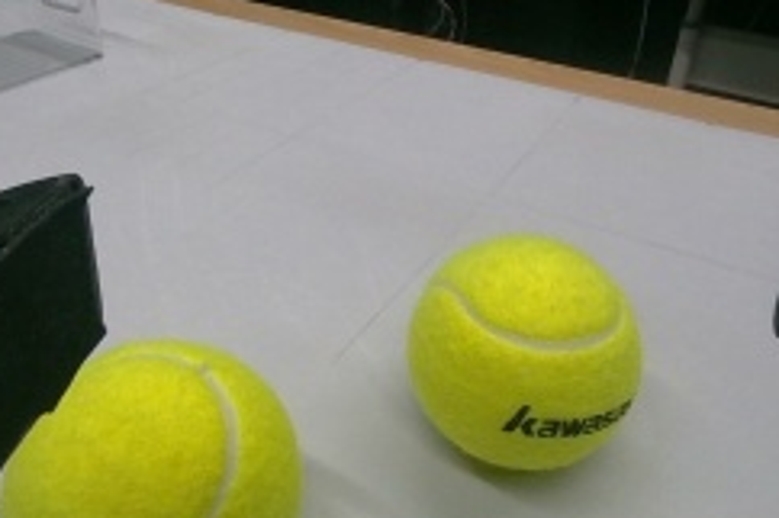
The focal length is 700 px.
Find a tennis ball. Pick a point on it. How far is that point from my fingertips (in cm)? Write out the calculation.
Where the fingertips would meet: at (433, 220), depth ≈ 11.2 cm
Tennis ball: at (523, 336), depth ≈ 17.3 cm
Forward = object depth − fingertip depth = 17.3 − 11.2 = 6.1 cm
Right of the fingertips ≈ 2.7 cm
Down from the fingertips ≈ 3.2 cm
Distance = √(forward² + right² + down²) = √(6.1² + 2.7² + 3.2²) = 7.4 cm
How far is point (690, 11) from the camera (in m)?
1.471
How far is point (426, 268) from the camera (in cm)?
29.0
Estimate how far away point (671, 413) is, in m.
0.226
